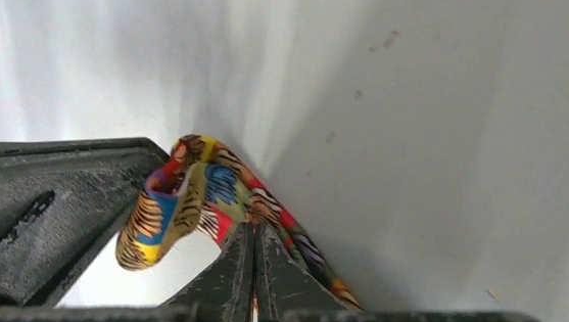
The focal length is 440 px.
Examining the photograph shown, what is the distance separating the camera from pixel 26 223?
0.128 m

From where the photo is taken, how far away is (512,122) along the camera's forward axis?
0.307 feet

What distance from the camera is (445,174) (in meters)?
0.106

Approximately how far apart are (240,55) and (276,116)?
0.91 inches

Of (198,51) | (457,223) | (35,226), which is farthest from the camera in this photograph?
(198,51)

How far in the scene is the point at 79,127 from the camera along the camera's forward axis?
0.238m

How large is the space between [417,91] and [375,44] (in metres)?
0.016

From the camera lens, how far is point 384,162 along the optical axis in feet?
0.380

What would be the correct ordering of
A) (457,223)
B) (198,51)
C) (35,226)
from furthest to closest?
1. (198,51)
2. (35,226)
3. (457,223)

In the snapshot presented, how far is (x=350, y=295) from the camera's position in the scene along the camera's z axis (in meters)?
0.130

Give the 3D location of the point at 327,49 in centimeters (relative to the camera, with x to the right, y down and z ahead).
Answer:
(1.1, -3.0, 12.0)

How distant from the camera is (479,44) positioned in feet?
0.310

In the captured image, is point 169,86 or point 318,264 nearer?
point 318,264

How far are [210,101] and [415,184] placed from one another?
7.9 cm

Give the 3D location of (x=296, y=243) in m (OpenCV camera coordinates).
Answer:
(0.004, 0.026, 0.139)

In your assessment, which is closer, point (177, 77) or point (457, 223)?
point (457, 223)

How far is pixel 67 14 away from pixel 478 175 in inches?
8.12

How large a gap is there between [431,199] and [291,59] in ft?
0.180

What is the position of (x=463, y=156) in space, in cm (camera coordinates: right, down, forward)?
(4.0, -0.1, 10.2)

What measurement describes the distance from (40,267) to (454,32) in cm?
13.5

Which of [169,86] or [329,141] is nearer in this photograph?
[329,141]

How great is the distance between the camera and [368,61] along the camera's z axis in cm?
11.2

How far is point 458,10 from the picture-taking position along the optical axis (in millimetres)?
96
